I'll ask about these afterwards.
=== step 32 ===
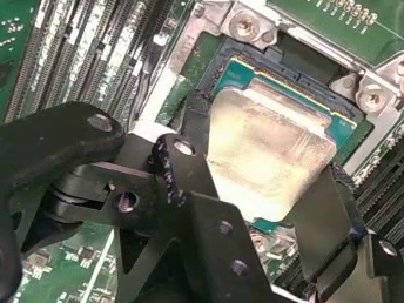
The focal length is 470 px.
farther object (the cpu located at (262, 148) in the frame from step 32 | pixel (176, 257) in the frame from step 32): cpu located at (262, 148) in the frame from step 32
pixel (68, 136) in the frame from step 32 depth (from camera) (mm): 97
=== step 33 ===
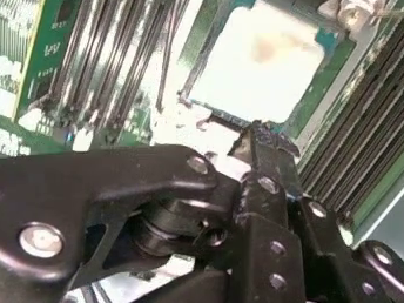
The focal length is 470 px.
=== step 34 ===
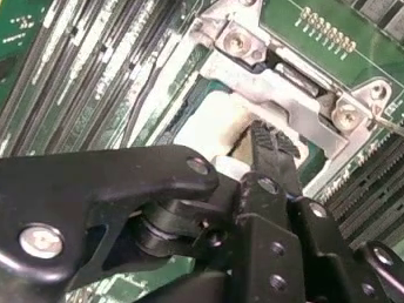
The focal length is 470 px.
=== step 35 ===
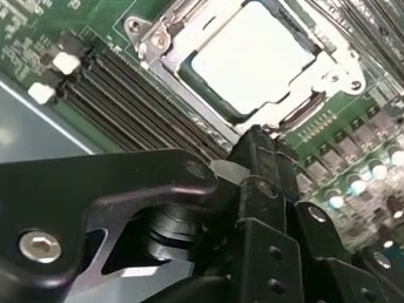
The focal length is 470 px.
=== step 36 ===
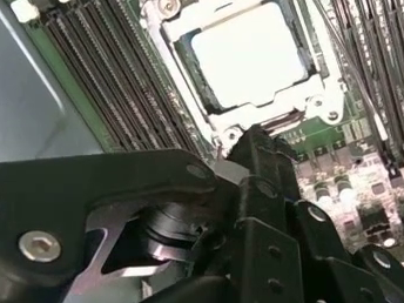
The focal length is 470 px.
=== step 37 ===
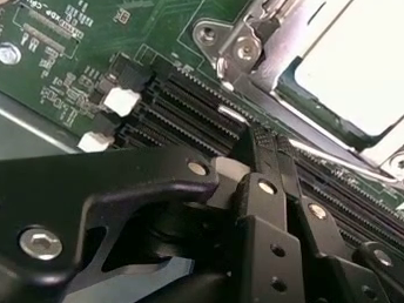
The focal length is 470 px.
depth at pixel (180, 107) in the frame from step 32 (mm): 153
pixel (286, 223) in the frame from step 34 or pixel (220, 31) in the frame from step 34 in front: pixel (286, 223) in the frame from step 34
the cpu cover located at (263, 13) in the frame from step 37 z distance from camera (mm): 141
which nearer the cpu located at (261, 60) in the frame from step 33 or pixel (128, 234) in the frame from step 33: pixel (128, 234) in the frame from step 33
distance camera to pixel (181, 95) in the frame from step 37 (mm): 162
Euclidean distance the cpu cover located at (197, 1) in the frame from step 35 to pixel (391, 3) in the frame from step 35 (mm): 85
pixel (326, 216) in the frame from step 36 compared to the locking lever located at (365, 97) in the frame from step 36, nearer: pixel (326, 216) in the frame from step 36
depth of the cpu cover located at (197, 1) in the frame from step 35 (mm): 207
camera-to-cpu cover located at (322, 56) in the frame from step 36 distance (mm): 218
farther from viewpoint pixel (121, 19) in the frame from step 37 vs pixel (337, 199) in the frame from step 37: pixel (337, 199) in the frame from step 37
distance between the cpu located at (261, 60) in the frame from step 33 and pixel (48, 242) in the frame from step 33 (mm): 143
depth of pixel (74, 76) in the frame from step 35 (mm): 224
